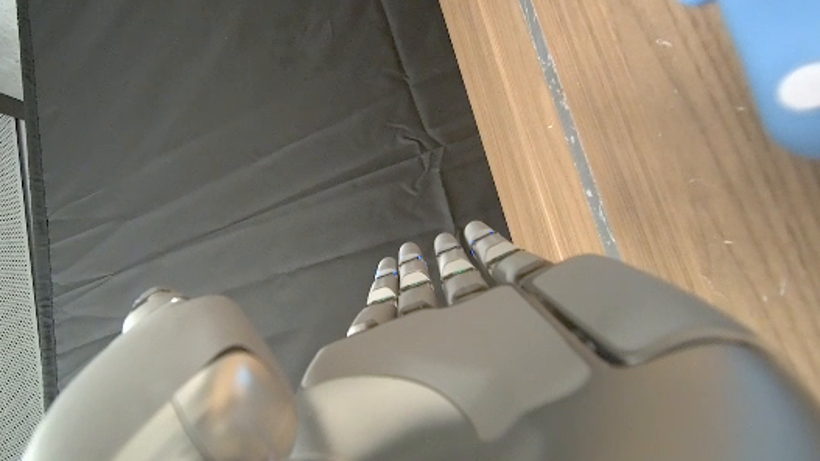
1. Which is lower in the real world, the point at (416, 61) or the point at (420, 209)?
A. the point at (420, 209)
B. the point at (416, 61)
B
